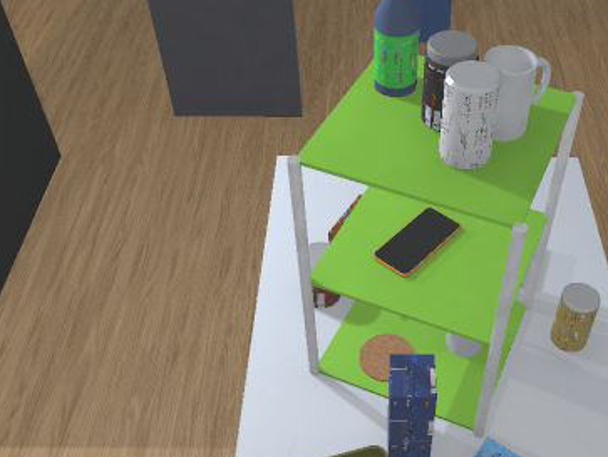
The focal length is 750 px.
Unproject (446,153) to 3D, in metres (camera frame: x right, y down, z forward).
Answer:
(0.178, -0.095, 0.933)

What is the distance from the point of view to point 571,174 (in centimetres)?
162.5

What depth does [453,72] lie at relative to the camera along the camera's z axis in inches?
34.52

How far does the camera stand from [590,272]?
4.672 feet

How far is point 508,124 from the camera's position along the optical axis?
0.95 metres

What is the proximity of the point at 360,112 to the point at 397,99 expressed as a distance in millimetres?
60

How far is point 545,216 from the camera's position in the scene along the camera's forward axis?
1.20 metres

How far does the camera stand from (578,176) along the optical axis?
1.62 meters

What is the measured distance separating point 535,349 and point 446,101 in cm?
60.8

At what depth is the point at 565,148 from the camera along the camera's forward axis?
109.5cm

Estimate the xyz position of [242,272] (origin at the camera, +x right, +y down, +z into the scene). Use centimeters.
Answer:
(-19.4, 13.8, 242.6)

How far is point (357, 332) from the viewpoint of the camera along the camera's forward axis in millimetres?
1355

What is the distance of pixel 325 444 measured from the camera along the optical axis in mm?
1210

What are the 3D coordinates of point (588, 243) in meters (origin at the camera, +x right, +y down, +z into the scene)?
(0.577, 0.029, 1.477)

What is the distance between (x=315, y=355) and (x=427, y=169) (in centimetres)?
45.3
